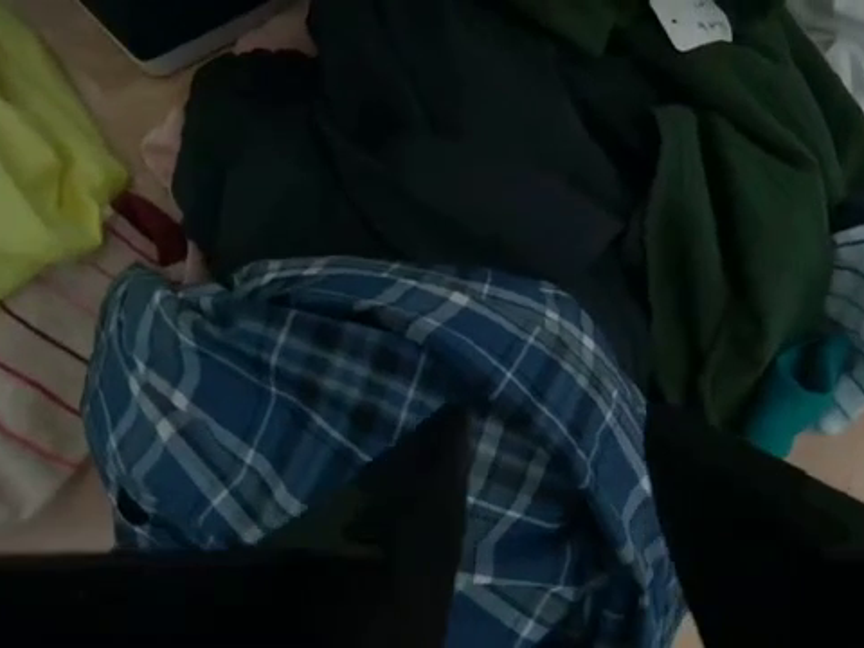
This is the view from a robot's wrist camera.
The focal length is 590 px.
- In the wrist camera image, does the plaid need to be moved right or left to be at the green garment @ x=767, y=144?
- right
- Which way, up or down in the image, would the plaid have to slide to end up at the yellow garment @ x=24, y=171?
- up
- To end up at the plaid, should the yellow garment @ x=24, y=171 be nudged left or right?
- right
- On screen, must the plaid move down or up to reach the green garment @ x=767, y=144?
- up
